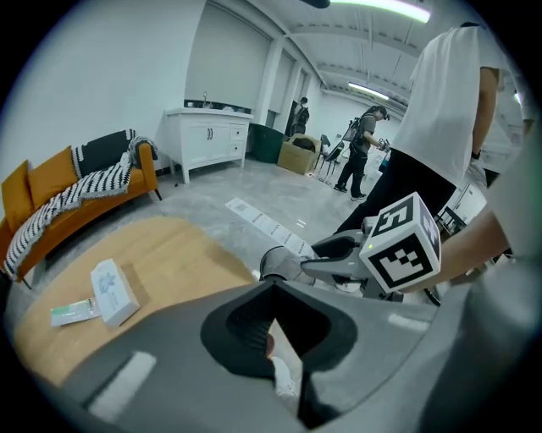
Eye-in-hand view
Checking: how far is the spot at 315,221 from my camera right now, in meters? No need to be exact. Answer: about 1.25 m
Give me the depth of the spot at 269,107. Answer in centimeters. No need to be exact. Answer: about 241 cm
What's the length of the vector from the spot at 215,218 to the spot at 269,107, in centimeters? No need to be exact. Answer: about 297 cm
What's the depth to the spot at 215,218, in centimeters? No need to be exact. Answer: about 99 cm
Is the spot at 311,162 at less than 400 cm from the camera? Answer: yes
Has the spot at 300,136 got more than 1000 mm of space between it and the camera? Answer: yes
